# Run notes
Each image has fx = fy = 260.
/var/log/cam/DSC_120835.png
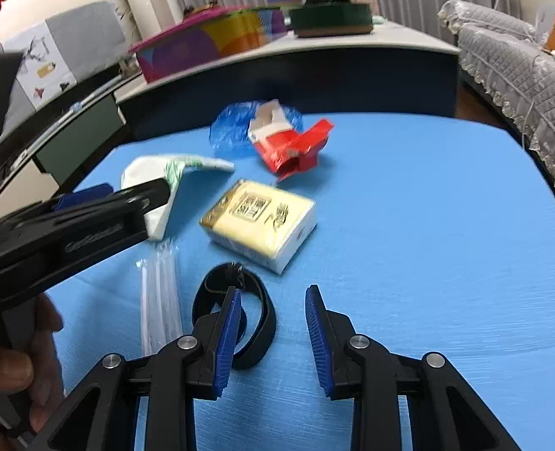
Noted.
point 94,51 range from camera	994 millimetres
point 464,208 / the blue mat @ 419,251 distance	67 millimetres
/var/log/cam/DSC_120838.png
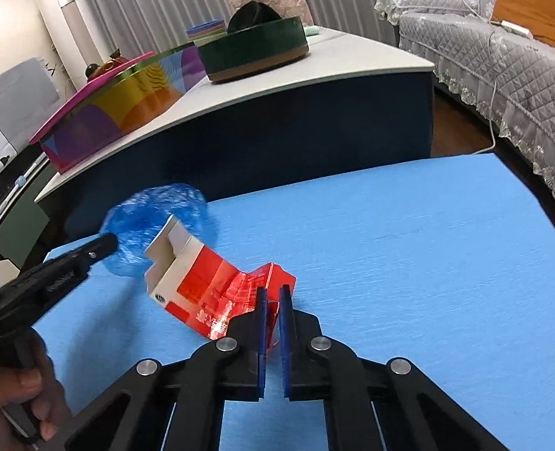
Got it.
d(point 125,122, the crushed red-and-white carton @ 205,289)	237 millimetres
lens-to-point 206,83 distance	323 millimetres
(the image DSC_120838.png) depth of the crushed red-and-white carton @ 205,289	154 millimetres
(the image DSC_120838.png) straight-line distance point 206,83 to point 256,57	110 millimetres
